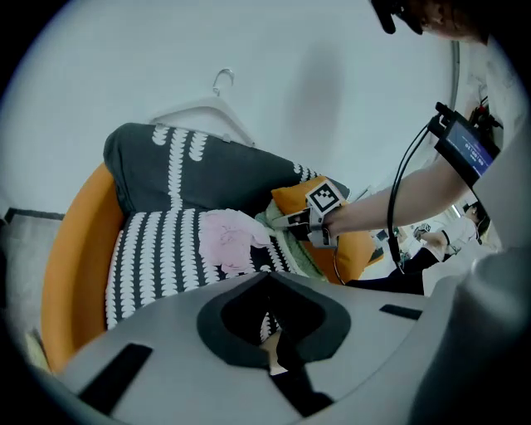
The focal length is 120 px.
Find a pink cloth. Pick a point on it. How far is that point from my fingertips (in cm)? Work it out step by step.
Where the fingertips would meet: pixel (274, 270), depth ≈ 11.0 cm
Pink cloth: pixel (233, 251), depth ≈ 44.0 cm
Forward = object depth - fingertip depth = 44.0 - 11.0 = 33.0 cm
Right of the fingertips ≈ -12.5 cm
Down from the fingertips ≈ 9.0 cm
Straight-line distance = √(forward² + right² + down²) = √(33.0² + (-12.5)² + 9.0²) = 36.4 cm
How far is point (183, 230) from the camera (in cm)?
41.1
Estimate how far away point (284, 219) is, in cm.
32.0
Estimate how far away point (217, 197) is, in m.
0.499
